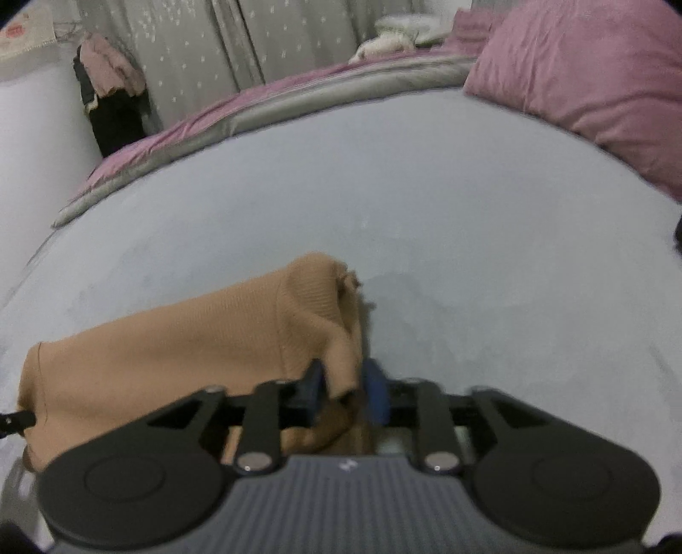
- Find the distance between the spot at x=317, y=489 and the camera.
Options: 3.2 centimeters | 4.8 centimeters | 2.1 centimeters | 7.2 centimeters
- 4.8 centimeters
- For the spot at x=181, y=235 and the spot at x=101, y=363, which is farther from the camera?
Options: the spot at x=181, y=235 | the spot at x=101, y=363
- the spot at x=181, y=235
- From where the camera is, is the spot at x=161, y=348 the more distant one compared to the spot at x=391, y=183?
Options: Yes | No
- No
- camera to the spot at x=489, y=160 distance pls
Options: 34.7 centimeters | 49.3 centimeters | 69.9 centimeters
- 34.7 centimeters
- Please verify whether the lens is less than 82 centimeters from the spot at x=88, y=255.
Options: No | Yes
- Yes
